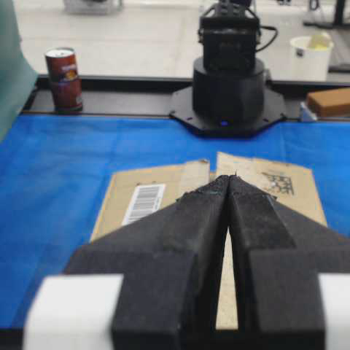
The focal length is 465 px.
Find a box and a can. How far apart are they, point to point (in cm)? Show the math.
Box: pixel (139, 198), depth ≈ 43.4 cm
Can: pixel (64, 76), depth ≈ 81.3 cm
Difference in the image plane ≈ 27.8 cm
Depth difference = 81.3 - 43.4 = 37.9 cm
Straight-line distance = √(difference in the image plane² + depth difference²) = √(27.8² + 37.9²) = 47.0 cm
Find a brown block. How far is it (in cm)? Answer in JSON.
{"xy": [339, 100], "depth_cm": 82.4}
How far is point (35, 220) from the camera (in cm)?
57.0
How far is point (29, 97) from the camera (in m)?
0.88
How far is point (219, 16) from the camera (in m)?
0.74
